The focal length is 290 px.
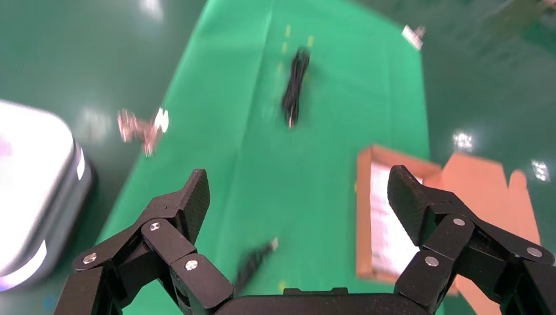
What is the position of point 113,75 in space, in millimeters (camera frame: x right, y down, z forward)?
(-281, -145, 480)

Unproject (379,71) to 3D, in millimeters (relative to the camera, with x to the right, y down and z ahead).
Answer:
(251, -225, 716)

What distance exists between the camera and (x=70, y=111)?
43.5cm

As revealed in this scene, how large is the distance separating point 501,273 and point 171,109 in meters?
0.480

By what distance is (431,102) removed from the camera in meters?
0.743

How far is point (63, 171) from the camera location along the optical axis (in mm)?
330

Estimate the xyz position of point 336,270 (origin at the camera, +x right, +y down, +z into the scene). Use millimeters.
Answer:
(95, 185, 481)

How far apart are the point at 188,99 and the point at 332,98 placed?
302mm

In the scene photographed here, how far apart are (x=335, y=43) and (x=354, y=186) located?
1.182 feet

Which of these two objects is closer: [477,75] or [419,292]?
[419,292]

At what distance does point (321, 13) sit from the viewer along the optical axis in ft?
2.351

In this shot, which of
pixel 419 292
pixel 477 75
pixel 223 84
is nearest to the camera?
pixel 419 292

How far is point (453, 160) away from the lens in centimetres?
59.7

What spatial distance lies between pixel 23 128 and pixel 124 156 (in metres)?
0.128

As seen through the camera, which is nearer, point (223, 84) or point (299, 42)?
point (223, 84)

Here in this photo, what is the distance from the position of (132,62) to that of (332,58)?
1.388ft

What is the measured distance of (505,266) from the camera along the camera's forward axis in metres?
0.089

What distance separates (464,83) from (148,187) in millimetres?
887

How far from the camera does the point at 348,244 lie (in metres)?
0.508

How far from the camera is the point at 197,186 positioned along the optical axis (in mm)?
127

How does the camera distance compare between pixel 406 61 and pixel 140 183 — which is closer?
pixel 140 183

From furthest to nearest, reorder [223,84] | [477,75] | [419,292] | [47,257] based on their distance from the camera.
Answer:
1. [477,75]
2. [223,84]
3. [47,257]
4. [419,292]

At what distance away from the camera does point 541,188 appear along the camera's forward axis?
752 millimetres
